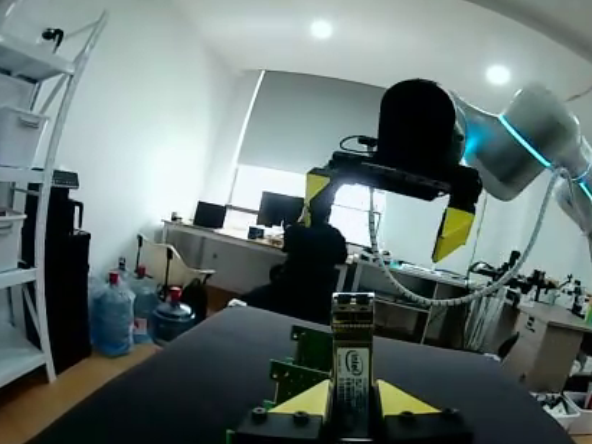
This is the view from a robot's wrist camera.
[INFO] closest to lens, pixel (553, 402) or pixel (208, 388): Pixel (208, 388)
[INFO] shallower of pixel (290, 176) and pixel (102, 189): Pixel (102, 189)
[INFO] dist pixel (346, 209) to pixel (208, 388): 2.77 m
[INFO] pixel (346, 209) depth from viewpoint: 3.03 m
